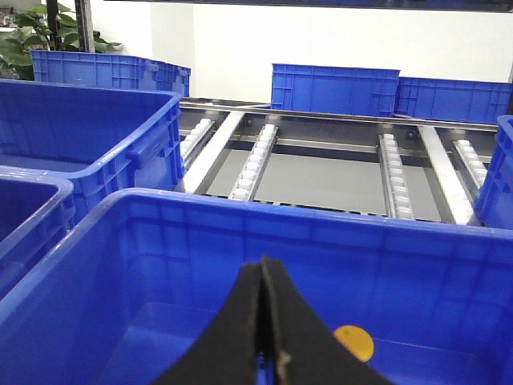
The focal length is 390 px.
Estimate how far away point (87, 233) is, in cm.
36.7
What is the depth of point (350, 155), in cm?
101.9
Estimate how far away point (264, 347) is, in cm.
9.7
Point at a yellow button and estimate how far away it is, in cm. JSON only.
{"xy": [351, 336], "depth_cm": 36.4}
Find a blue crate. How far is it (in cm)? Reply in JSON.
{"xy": [337, 90], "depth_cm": 139.0}
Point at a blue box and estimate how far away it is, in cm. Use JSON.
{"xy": [81, 68], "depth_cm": 150.3}
